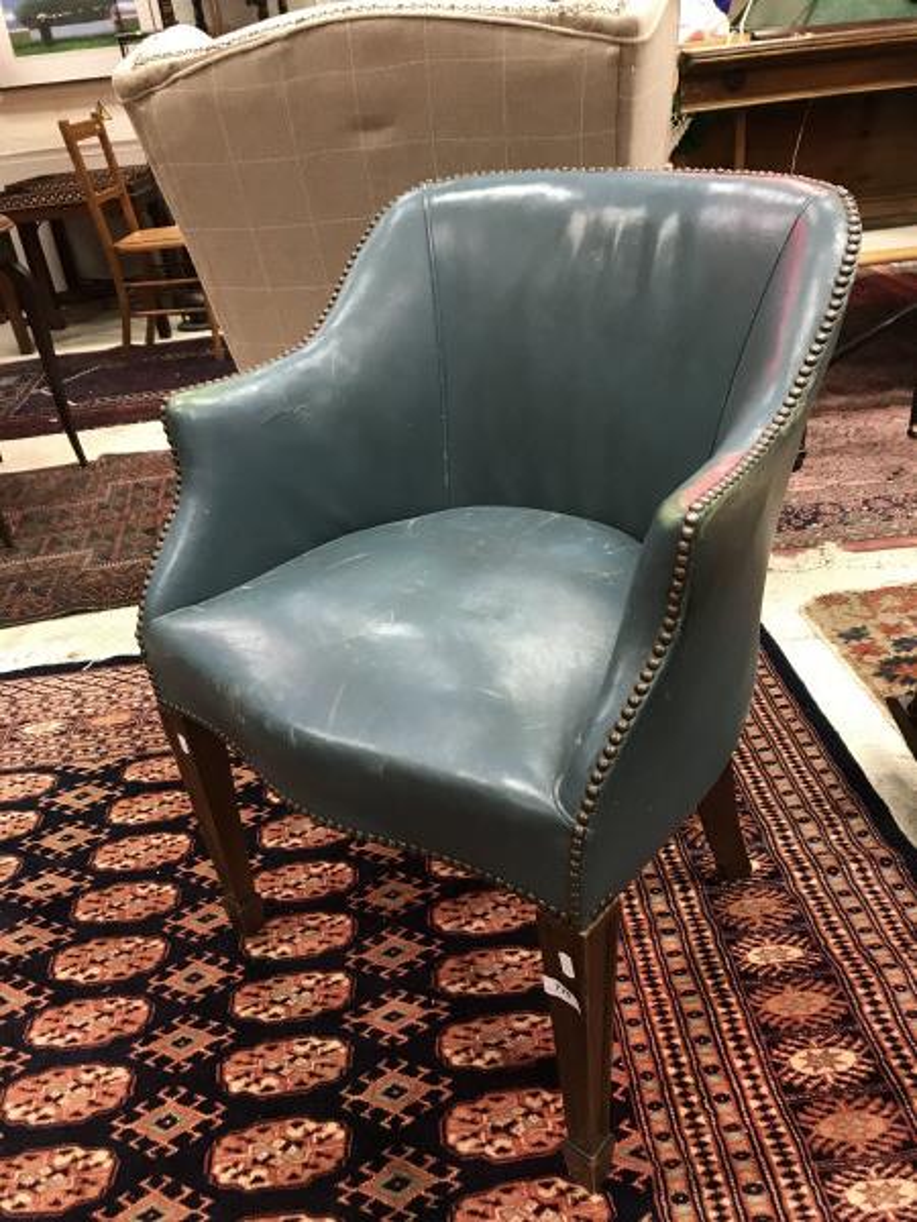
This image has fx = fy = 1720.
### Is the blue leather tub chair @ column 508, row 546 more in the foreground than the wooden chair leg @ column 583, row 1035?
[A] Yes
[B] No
B

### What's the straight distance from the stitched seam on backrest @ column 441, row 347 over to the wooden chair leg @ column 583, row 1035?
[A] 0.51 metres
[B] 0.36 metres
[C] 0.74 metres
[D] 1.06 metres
C

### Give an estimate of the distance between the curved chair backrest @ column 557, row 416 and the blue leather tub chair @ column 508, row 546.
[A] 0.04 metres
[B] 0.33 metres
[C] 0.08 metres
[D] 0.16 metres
D

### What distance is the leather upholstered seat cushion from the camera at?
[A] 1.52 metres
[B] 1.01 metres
A

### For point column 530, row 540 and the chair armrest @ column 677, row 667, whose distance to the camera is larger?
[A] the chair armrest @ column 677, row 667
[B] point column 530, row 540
B

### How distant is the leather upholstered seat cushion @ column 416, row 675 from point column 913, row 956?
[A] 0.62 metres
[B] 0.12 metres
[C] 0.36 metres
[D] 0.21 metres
A

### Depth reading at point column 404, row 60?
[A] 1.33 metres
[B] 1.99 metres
B

